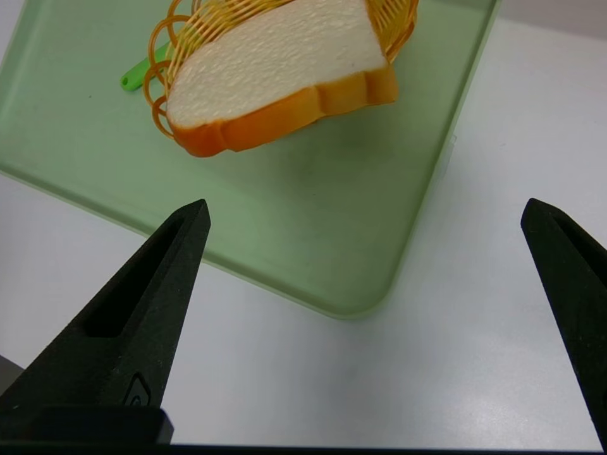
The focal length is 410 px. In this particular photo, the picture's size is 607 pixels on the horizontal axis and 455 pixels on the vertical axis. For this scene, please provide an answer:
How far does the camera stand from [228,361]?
11.56 inches

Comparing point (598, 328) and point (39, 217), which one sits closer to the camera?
point (598, 328)

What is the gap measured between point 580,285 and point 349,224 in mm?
197

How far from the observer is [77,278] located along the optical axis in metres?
0.34

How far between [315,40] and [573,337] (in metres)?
0.19

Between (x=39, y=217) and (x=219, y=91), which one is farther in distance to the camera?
(x=39, y=217)

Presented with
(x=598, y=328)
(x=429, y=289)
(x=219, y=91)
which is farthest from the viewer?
(x=429, y=289)

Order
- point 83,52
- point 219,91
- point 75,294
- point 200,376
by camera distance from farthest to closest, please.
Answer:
point 83,52
point 75,294
point 200,376
point 219,91

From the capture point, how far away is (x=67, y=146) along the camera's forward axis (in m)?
0.36

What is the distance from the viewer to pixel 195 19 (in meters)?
0.28

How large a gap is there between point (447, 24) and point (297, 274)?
7.85 inches

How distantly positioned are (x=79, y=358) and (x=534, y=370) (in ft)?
0.82

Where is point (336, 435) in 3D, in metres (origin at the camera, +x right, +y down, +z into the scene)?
(0.022, 0.136, 0.266)

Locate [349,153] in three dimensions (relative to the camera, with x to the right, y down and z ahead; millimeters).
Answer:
(33, -51, 283)

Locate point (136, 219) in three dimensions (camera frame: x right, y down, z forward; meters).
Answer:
(-0.130, -0.006, 0.328)

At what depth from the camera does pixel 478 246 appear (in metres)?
0.25

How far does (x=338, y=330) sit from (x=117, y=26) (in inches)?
12.15

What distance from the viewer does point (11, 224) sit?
0.37 meters

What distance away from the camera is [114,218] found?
0.33 m

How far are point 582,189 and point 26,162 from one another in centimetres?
42.9

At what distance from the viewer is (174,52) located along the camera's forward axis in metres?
0.28

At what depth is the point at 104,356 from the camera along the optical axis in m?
0.07

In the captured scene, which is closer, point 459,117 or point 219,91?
point 219,91
